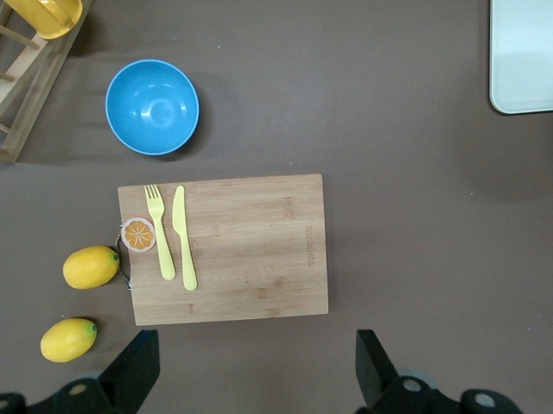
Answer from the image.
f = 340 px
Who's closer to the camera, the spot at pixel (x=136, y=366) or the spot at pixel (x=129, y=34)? spot at pixel (x=136, y=366)
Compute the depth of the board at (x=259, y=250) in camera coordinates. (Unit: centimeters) 55.3
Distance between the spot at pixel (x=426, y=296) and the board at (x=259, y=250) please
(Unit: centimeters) 30.2
